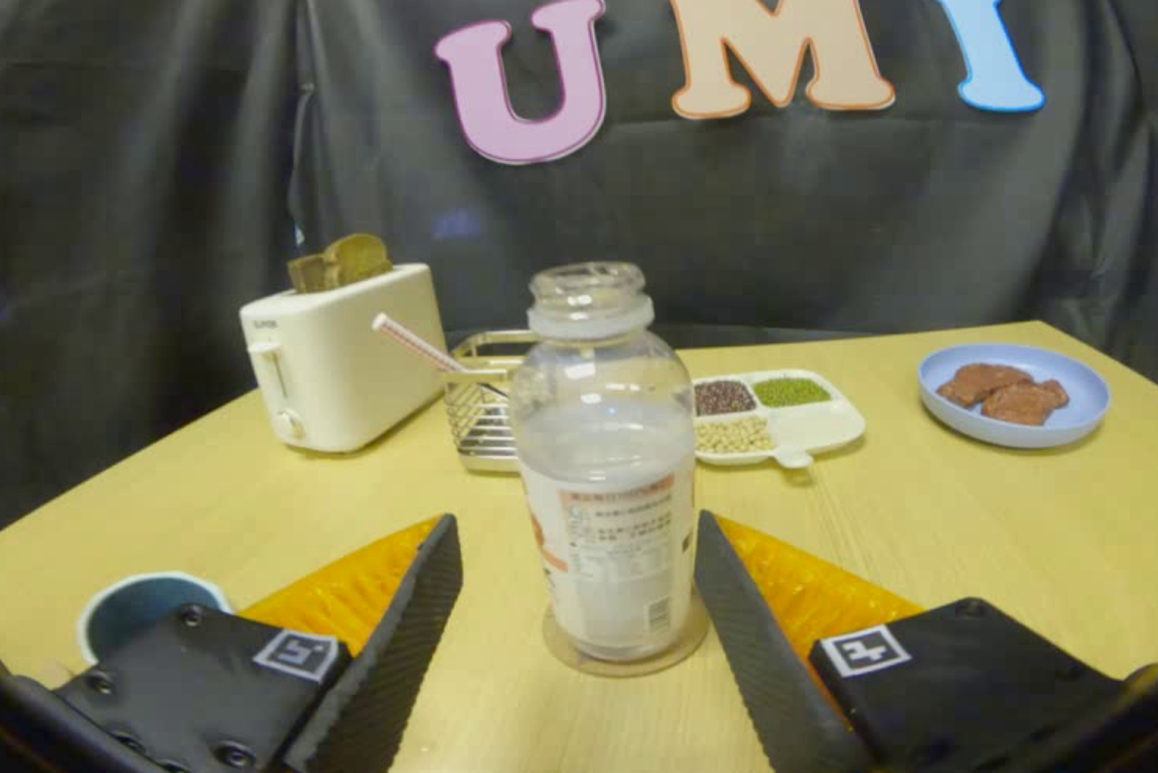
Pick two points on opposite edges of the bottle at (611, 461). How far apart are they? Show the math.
True size: about 5.4 cm
Opposite edges: (519, 469), (696, 454)
Size in the image = sqrt((696 - 519)^2 + (469 - 454)^2) = 178 px
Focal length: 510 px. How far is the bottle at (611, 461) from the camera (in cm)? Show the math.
Distance = focal length * true size / size in the image = 510 * 5.4 / 178 = 15.5 cm
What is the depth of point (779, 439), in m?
0.338
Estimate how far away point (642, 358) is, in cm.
15.1
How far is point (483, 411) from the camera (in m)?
0.372
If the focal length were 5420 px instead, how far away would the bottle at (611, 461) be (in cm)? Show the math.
Distance = focal length * true size / size in the image = 5420 * 5.4 / 178 = 164.4 cm
